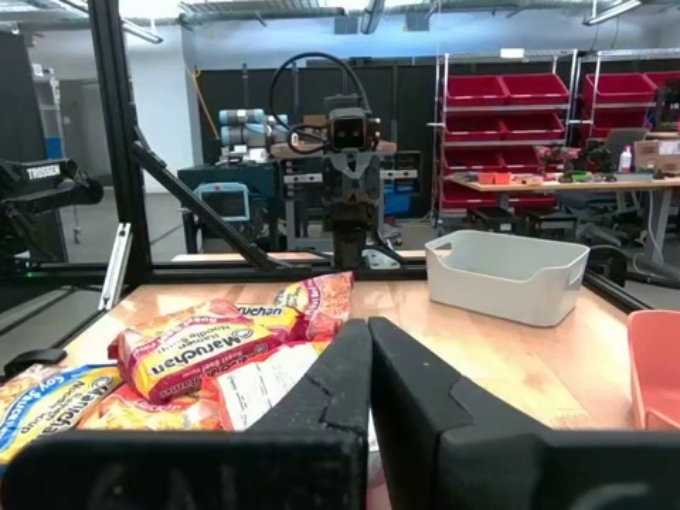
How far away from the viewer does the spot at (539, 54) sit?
The spot at (539, 54) sits about 4.1 m away.
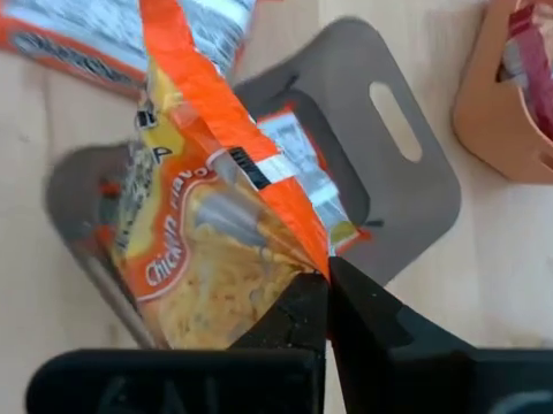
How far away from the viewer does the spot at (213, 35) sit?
The spot at (213, 35) sits about 0.2 m away.
